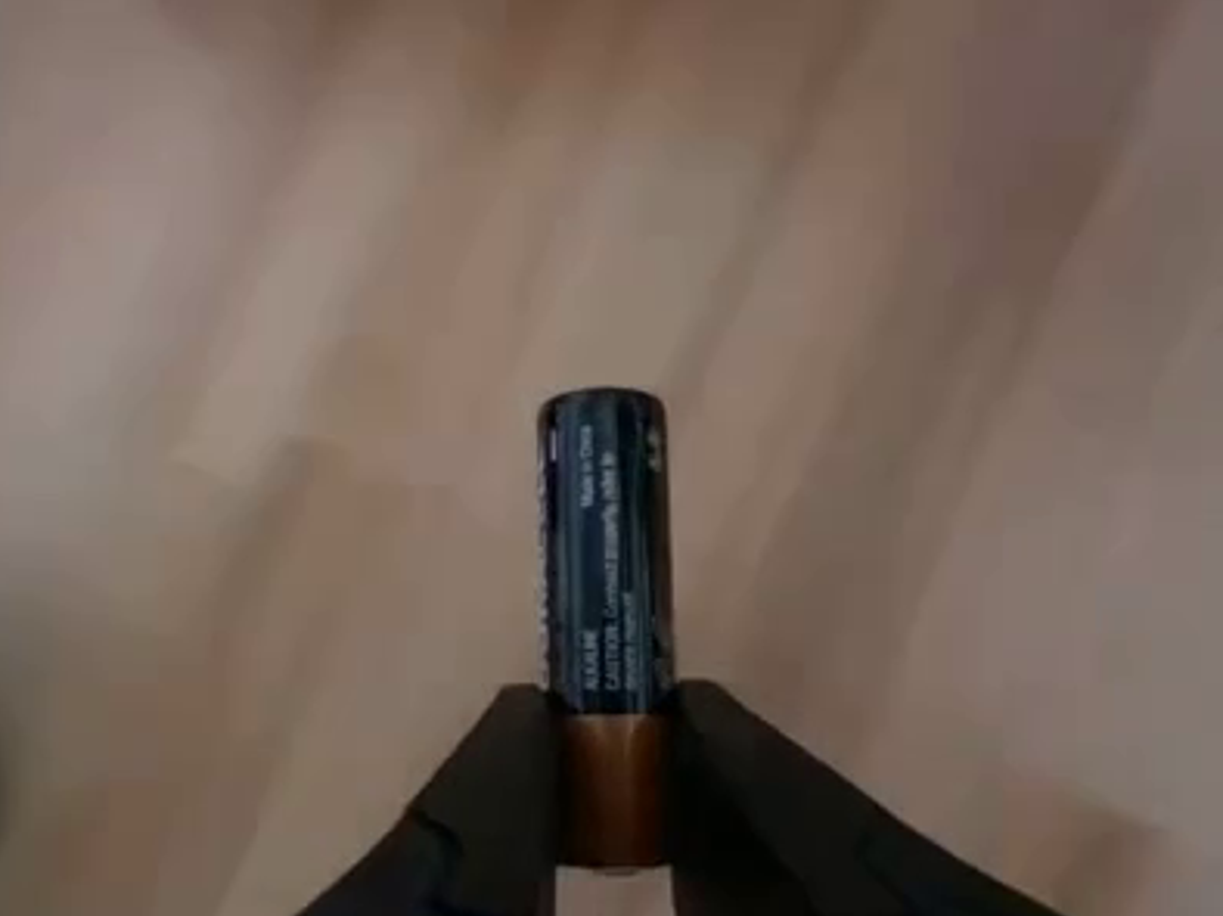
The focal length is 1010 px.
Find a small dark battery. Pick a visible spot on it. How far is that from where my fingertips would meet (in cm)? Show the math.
Where the fingertips would meet: pixel (606, 732), depth ≈ 11.0 cm
Small dark battery: pixel (606, 510), depth ≈ 9.9 cm
Ahead = object depth − fingertip depth = 9.9 − 11.0 = -1.1 cm
Right of the fingertips ≈ -0.1 cm
Down from the fingertips ≈ -2.4 cm
Total distance = √(ahead² + right² + down²) = √((-1.1)² + (-0.1)² + (-2.4)²) = 2.6 cm
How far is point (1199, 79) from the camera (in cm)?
16.4
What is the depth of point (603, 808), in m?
0.095
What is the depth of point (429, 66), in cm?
19.6
